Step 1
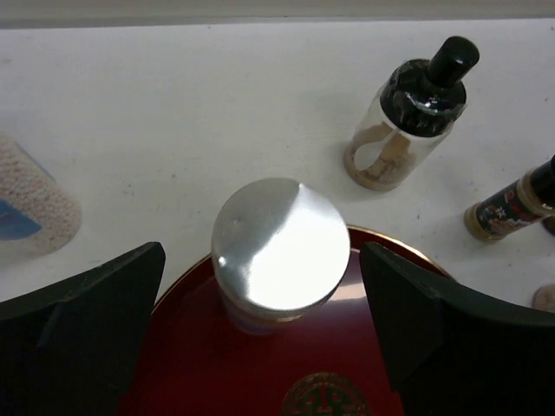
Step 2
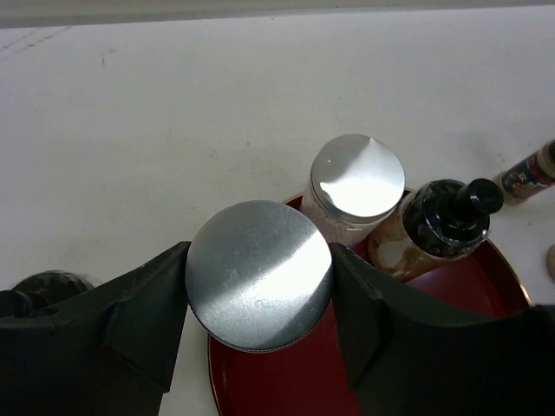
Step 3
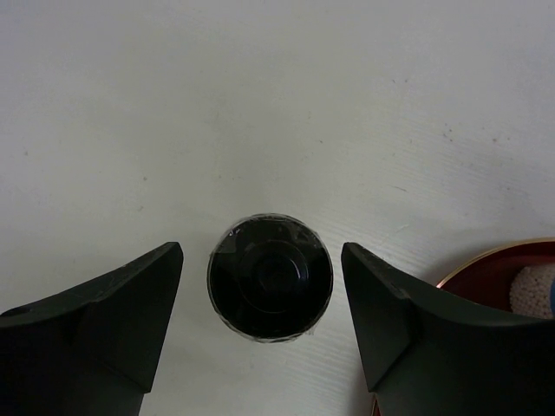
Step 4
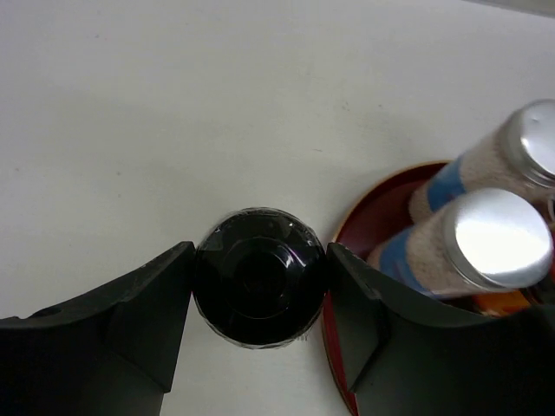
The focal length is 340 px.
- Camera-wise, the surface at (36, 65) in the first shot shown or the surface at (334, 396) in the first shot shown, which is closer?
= surface at (334, 396) in the first shot shown
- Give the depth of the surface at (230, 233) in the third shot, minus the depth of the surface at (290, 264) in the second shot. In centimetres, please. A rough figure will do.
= 2
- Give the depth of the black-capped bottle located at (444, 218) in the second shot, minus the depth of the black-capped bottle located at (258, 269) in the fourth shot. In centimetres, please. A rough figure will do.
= 12
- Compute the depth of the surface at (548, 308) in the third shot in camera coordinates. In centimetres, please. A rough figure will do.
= 22
